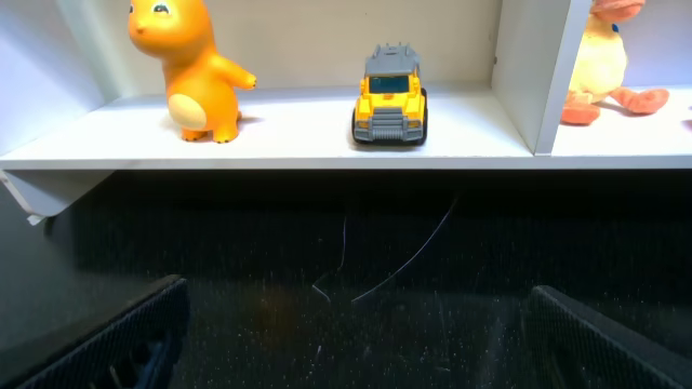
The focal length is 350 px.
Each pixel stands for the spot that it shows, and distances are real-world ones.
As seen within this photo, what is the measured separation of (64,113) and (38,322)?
0.28 meters

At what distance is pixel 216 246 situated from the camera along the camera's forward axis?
36.0 centimetres

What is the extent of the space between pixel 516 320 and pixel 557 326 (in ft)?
0.67

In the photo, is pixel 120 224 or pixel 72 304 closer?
pixel 72 304

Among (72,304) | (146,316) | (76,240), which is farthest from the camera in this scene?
(76,240)

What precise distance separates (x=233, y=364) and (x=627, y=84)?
487 mm

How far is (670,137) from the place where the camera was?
0.931ft

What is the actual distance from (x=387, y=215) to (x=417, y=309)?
12.2 cm

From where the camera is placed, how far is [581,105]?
1.019 ft

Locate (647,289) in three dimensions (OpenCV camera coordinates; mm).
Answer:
(242, 74, 273)

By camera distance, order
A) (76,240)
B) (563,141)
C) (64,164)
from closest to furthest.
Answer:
(563,141) → (64,164) → (76,240)

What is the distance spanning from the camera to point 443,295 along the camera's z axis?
0.29 m

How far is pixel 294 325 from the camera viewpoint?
0.27 meters

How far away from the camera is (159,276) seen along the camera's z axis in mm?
334

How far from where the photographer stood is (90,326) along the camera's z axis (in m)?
0.07

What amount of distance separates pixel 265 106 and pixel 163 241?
0.20 metres

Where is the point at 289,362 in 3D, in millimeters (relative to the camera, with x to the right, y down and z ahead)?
(-36, 119, 247)

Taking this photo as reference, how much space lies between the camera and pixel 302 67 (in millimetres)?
463

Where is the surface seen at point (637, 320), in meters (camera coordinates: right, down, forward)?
(0.217, 0.091, 0.253)

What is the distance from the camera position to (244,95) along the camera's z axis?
47.4 cm

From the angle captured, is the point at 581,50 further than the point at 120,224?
No

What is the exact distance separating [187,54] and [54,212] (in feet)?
0.99

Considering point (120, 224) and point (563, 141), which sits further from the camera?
point (120, 224)
